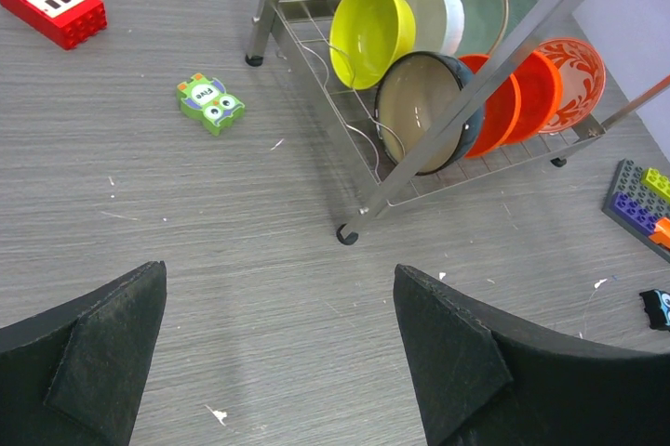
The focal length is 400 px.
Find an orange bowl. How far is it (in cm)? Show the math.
Location: (571, 55)
Opposite edges: (571, 39), (574, 125)
Size in pixels = sqrt((574 - 571)^2 + (125 - 39)^2) = 86 px
Physical size: about 10.3 cm
Depth = focal length * physical size / size in pixels = 400 * 10.3 / 86 = 47.9 cm
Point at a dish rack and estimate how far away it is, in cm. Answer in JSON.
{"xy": [382, 192], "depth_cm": 35.5}
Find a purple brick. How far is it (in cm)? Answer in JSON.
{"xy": [623, 206], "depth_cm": 55.2}
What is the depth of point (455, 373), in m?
0.10
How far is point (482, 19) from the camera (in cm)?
48.1
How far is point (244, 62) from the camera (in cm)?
51.2
